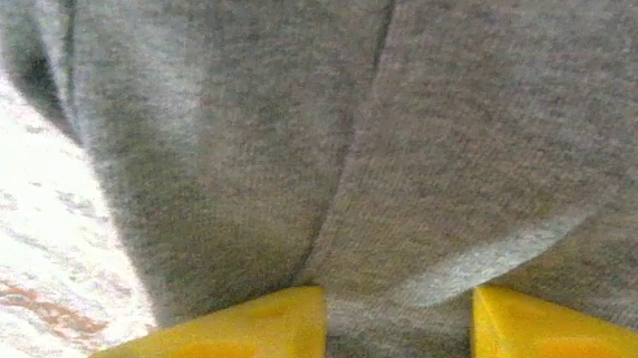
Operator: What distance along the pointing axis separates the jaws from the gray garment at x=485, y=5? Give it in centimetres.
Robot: 1.5
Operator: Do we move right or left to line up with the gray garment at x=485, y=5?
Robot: right
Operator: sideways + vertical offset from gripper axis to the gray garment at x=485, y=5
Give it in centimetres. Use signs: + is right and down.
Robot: (1.5, -5.3)
